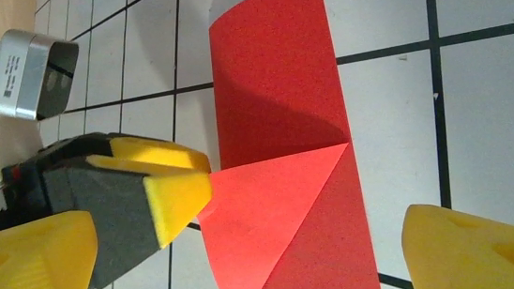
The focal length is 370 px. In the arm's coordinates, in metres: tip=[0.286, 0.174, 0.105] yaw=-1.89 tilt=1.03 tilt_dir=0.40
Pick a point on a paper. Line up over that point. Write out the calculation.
Paper: pixel (282, 220)
Where the gripper would land: (413, 206)
Offset right in the picture ~ -0.073 m
Offset up in the picture ~ -0.009 m
Picture right, in the arm's axes = (cos(yaw), sin(yaw)) = (cos(-1.89), sin(-1.89)) = (-0.314, -0.949)
Picture up, in the arm's axes = (-sin(yaw), cos(yaw)) = (0.949, -0.314)
Move = offset right * picture right + offset up * picture up = -0.073 * (-0.314, -0.949) + (-0.009) * (0.949, -0.314) = (0.014, 0.072) m
New position = tip + move = (0.286, 0.174) + (0.014, 0.072) = (0.300, 0.246) m
Length of the move = sqrt(0.014**2 + 0.072**2) = 0.073 m
Lined up before the move (within 0.02 m)? 0.073 >= 0.02, so no
